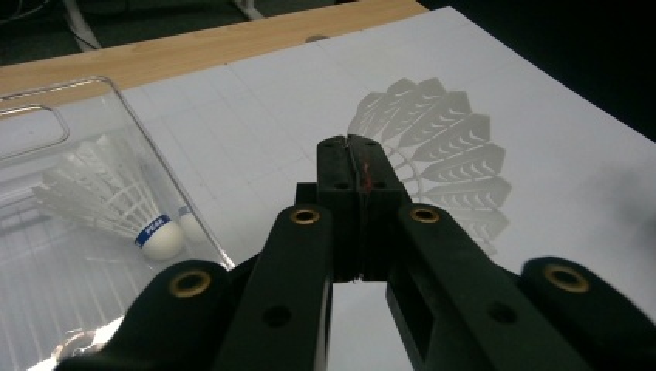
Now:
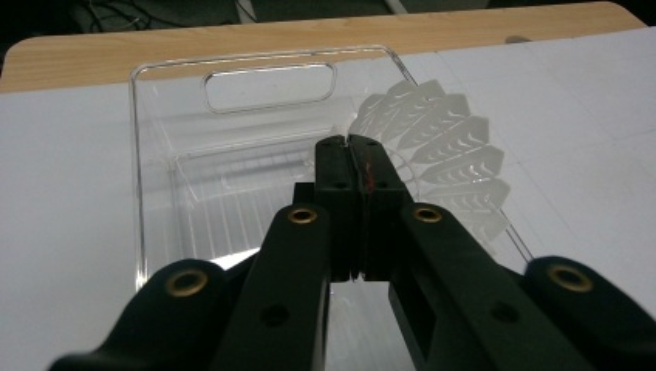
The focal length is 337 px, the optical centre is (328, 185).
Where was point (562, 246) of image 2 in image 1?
hidden
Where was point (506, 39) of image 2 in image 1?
[307, 39]
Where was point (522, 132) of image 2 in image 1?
[310, 126]
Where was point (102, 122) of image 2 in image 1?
out of view
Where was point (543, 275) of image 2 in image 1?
on the gripper
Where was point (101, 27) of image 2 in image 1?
out of view
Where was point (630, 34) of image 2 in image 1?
[413, 20]
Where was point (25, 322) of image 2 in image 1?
out of view
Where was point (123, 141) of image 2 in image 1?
out of view
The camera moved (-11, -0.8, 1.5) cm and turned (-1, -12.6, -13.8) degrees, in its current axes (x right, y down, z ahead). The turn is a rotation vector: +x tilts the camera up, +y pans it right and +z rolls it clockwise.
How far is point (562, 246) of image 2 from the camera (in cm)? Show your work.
In image 1: hidden, so can't triangulate
Depth by eye ≈ 24.7 cm
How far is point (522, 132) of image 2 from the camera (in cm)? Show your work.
In image 1: (310, 126)
Lens distortion: small
With the camera's turn undone = (310, 126) rotated by (1, 12.6, 13.8) degrees = (400, 125)
Parallax in x = 400 − 522 = -122 px
Pixels from centre = 400 − 328 = 72 px
Depth = (focal length × move right − pixels from centre × move ahead) ÷ parallax = (337 × (-11) − 72 × 1.5) ÷ (-122) = (-3707 − 108) ÷ (-122) = -3815 ÷ (-122) = 31.3 cm
